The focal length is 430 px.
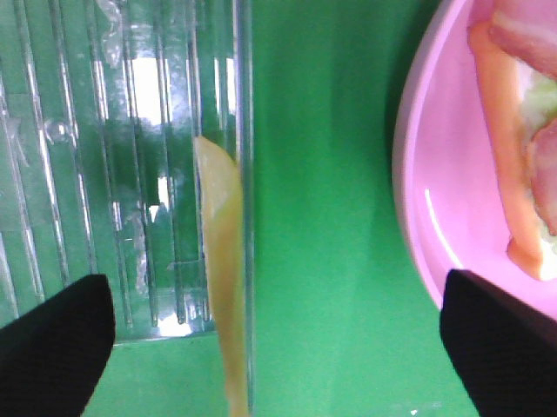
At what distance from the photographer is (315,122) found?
0.559 ft

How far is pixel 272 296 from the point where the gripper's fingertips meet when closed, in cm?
7.4

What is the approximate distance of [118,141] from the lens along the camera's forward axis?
0.161m

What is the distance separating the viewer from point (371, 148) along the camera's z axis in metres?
0.177

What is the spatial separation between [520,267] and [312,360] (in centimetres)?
10.3

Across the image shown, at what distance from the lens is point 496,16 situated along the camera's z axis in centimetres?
14.3

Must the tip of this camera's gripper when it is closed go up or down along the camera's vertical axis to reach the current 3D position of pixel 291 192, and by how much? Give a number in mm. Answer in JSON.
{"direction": "up", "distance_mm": 30}

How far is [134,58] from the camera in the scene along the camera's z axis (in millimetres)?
153

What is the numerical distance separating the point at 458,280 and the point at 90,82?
0.442 ft

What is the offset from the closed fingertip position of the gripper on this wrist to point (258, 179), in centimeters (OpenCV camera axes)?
(-0.8, -3.6, 5.3)

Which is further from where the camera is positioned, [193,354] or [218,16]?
[193,354]

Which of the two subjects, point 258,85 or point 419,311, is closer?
point 258,85

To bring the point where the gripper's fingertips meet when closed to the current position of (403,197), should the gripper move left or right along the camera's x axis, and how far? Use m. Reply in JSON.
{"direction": "right", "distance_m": 0.045}

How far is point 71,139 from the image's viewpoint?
0.158m

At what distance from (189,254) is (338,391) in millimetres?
106

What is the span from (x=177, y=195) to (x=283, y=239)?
0.048 m

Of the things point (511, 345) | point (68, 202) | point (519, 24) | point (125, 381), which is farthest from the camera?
point (125, 381)

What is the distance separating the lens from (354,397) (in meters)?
0.218

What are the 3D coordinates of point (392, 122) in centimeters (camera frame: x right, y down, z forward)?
(4.7, -2.7, 17.5)

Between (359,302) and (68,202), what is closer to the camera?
(68,202)

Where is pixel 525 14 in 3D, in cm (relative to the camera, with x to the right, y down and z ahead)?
(8.2, -5.8, 14.3)

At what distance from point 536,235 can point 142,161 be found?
158 millimetres

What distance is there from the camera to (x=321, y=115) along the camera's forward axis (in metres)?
0.170

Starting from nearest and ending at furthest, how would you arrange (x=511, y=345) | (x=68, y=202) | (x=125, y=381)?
(x=511, y=345) < (x=68, y=202) < (x=125, y=381)

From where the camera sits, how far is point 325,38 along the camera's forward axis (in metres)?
0.161

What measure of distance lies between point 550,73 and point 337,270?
111mm

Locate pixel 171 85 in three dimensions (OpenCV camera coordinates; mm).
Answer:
(-39, -38, 157)
